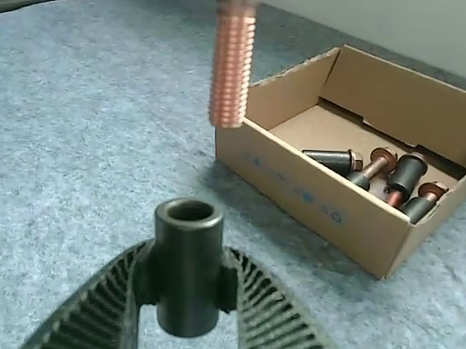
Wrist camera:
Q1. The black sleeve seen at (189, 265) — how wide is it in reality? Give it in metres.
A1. 0.019 metres

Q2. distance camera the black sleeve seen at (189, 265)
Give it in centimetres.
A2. 10.7 centimetres

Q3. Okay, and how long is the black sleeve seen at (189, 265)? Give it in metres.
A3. 0.038 metres

